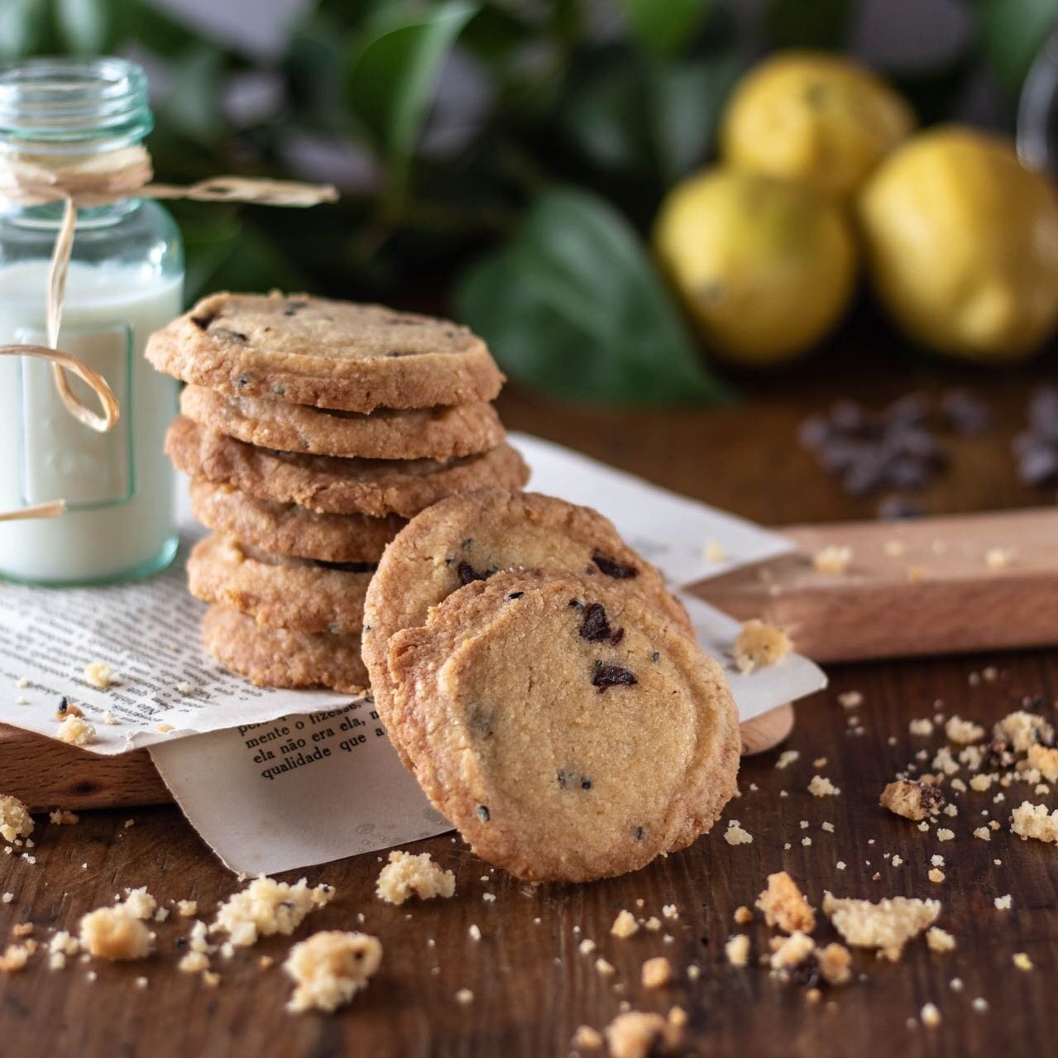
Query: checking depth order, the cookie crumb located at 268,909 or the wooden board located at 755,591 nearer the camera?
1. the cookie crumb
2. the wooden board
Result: 1
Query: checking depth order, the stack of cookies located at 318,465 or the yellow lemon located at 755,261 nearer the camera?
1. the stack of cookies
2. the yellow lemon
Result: 1
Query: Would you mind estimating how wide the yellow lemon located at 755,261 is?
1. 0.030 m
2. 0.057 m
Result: 2
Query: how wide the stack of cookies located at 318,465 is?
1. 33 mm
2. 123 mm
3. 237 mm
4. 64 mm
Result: 4
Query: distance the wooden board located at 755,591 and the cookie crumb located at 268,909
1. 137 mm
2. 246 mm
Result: 1
